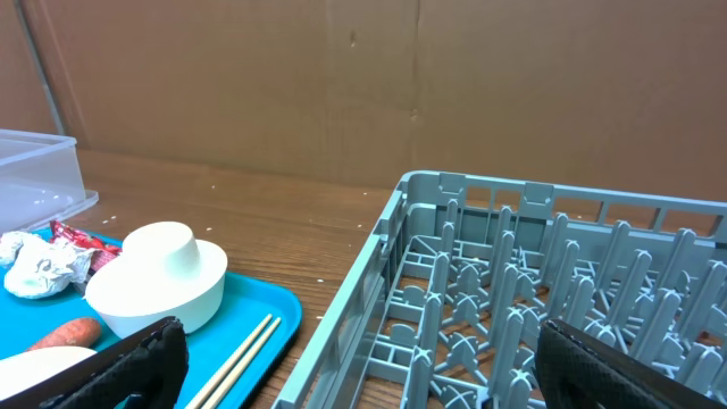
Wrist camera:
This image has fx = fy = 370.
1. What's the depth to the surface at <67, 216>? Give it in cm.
around 54.7 cm
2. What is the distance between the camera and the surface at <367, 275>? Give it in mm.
around 285 mm
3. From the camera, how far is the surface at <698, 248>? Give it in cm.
around 36.5 cm
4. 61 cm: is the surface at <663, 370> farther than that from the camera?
no
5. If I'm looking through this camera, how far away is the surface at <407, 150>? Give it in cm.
around 60.8 cm
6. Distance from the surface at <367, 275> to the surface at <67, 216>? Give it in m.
around 0.517 m
